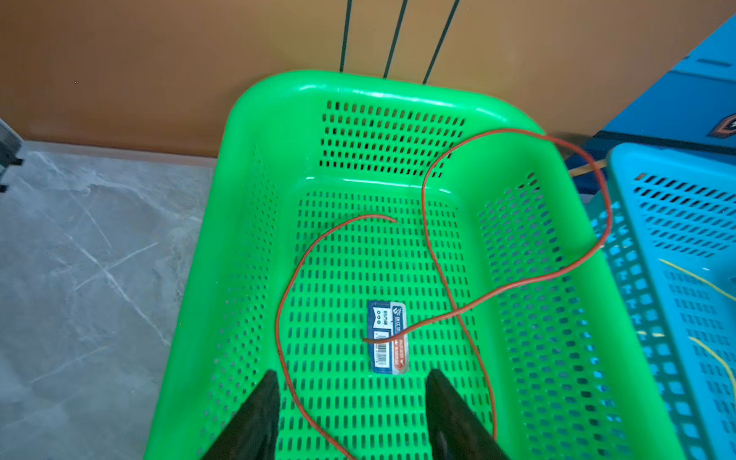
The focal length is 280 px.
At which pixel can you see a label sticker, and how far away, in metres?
(386, 331), 0.244 metres

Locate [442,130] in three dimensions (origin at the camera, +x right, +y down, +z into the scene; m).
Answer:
(0.068, -0.087, 0.265)

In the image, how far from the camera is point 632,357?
0.176m

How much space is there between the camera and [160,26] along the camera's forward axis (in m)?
0.201

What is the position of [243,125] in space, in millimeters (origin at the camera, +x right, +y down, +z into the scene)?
(-89, -69, 196)

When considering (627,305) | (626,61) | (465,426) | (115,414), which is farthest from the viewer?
(626,61)

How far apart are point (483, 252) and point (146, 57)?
0.338 meters

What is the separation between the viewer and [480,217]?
0.973 feet

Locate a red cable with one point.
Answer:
(278, 331)

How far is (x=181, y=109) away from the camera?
265 millimetres

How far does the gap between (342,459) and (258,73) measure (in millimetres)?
292

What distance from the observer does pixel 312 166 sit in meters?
0.287

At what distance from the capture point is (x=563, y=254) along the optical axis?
0.710 ft

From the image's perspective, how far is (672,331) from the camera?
185 mm

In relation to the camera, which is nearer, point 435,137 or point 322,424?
point 322,424

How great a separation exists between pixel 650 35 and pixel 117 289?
0.464 meters

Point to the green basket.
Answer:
(354,82)

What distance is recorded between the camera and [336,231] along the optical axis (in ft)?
0.902

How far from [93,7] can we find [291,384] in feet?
0.954

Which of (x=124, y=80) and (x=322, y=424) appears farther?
(x=124, y=80)
